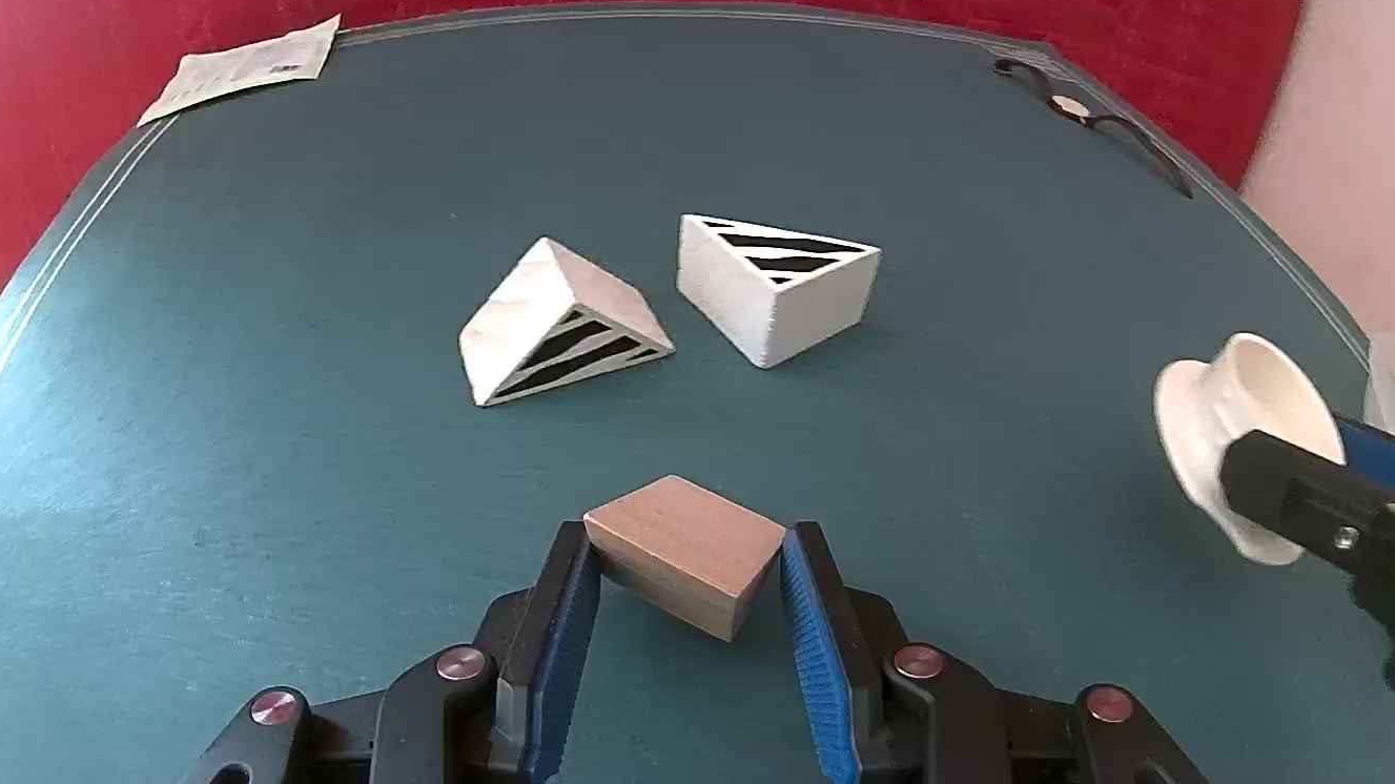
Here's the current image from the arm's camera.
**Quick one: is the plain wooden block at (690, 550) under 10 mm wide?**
No

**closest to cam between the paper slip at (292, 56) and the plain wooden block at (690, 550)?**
The plain wooden block, by the look of it.

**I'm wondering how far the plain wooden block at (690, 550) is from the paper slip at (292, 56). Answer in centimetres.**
Estimated: 43 cm.

